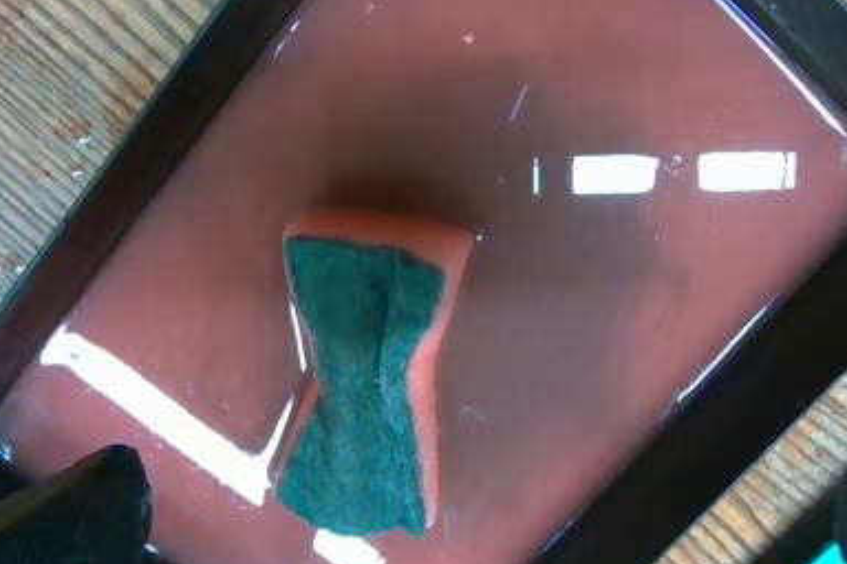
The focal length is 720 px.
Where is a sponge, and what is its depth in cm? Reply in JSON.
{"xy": [373, 263], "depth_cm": 19.4}
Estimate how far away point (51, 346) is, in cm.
22.0
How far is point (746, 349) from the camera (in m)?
0.23
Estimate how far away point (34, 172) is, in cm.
21.3
